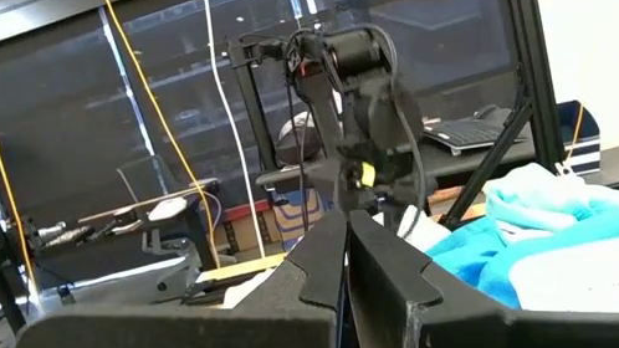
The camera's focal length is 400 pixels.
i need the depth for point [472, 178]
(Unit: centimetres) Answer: 74.4 centimetres
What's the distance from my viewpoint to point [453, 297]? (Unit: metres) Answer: 0.061 metres
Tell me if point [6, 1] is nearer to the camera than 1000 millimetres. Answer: nope
